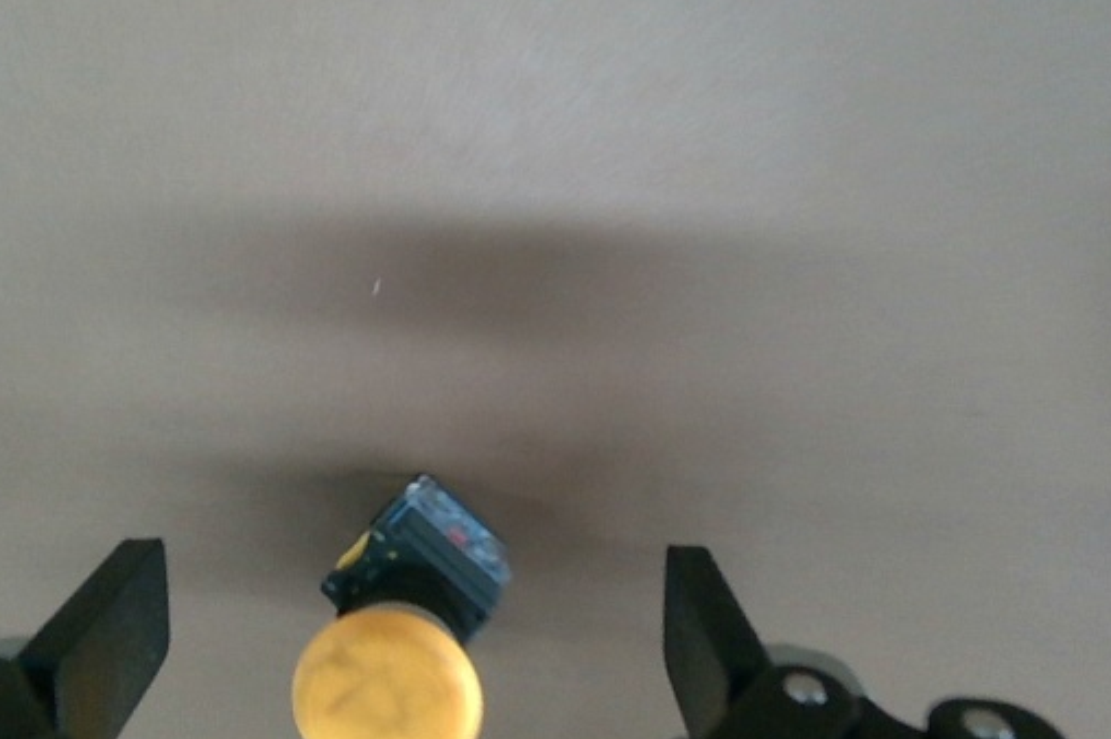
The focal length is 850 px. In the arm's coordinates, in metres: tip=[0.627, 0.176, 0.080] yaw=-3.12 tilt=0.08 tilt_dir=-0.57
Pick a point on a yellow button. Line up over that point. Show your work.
Yellow button: at (390, 689)
Spot straight below the gripper: (459, 445)
Error right in the image ~ -0.008 m
Error up in the image ~ -0.024 m
Image right, in the arm's axes = (cos(yaw), sin(yaw)) = (cos(-3.12), sin(-3.12)) = (-1.000, -0.022)
Image up, in the arm's axes = (-sin(yaw), cos(yaw)) = (0.022, -1.000)
Move = error right * image right + error up * image up = -0.008 * (-1.000, -0.022) + (-0.024) * (0.022, -1.000) = (0.007, 0.024) m
New position = tip + move = (0.627, 0.176) + (0.007, 0.024) = (0.634, 0.200) m
Length of the move = sqrt(0.007**2 + 0.024**2) = 0.025 m
Lined up to begin with (within 0.02 m)? 0.025 >= 0.02, so no
